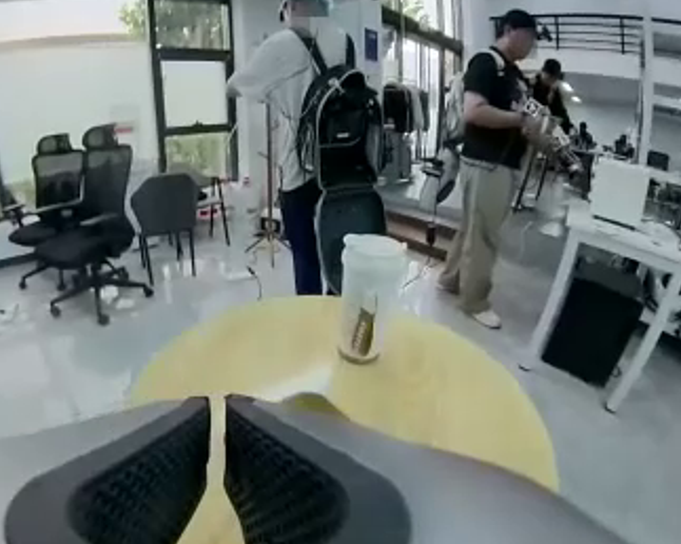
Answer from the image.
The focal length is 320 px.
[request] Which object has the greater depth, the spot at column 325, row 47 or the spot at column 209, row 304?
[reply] The spot at column 209, row 304 is further.
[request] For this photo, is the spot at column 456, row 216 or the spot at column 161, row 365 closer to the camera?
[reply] The spot at column 161, row 365 is closer.
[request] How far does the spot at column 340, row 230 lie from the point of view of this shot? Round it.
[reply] I'd say 1.3m.
